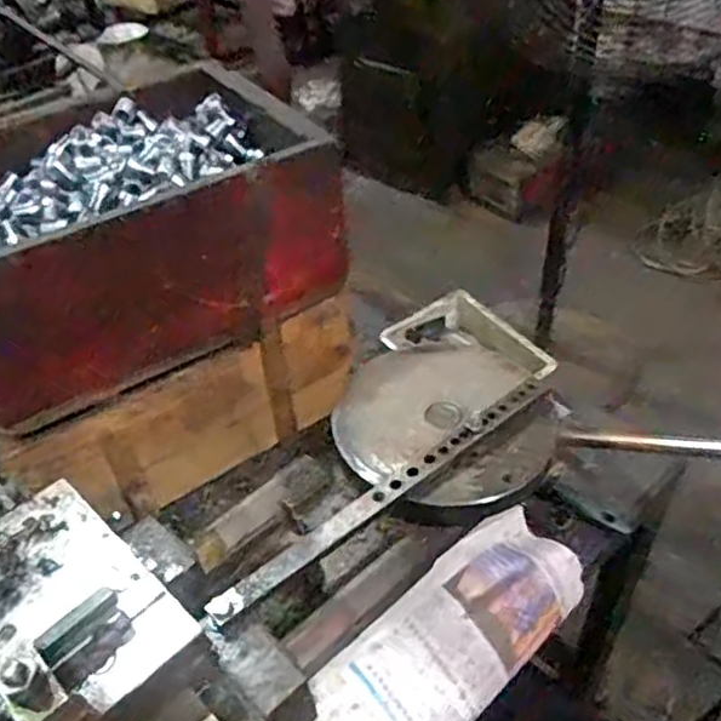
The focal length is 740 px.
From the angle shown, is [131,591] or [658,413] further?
[658,413]

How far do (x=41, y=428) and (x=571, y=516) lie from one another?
49.5 centimetres

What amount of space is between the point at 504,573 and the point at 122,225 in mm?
434

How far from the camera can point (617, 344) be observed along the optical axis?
1.904 metres

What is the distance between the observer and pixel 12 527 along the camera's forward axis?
19.81 inches

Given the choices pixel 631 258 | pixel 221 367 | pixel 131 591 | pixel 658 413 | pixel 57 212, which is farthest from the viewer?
pixel 631 258

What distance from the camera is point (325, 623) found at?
515 millimetres

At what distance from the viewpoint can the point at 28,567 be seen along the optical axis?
18.99 inches

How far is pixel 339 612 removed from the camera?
522 millimetres

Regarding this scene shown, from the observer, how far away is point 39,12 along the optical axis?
4.247ft

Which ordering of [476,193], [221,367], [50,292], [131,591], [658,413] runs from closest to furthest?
[131,591]
[50,292]
[221,367]
[658,413]
[476,193]

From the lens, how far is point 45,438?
633 millimetres

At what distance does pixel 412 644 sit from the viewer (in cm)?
59.4

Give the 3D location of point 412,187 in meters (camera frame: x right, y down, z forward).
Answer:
(0.196, -0.646, 2.862)

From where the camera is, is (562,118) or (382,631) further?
(562,118)

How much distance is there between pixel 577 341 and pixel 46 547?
64.69 inches

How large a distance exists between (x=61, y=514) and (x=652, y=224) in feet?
7.161

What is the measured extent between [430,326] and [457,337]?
0.118ft

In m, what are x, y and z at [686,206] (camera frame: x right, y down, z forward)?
(1.020, -0.475, 2.377)

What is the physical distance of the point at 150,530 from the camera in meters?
0.566

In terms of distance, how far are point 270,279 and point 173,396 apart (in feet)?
0.474

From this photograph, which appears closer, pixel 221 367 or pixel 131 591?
pixel 131 591

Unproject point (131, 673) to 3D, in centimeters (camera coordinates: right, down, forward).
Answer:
(-13.8, 18.8, 42.5)
